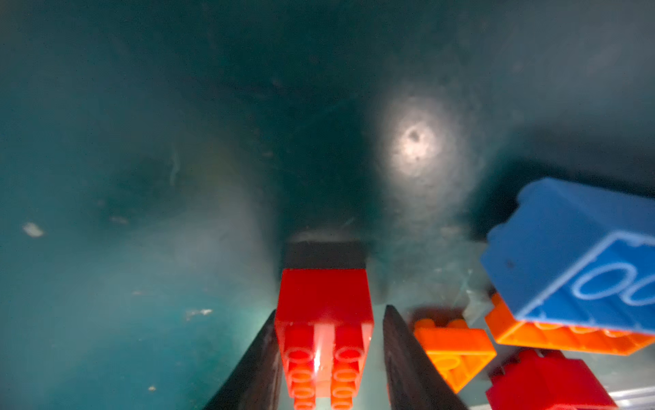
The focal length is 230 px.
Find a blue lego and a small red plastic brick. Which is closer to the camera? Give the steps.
Blue lego: at (567, 259), depth ≈ 5.4 cm
Small red plastic brick: at (551, 382), depth ≈ 11.1 cm
Compare the depths: 5.4 < 11.1
Answer: blue lego
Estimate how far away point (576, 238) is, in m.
0.053
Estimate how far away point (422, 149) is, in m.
0.064
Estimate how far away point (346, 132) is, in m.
0.061
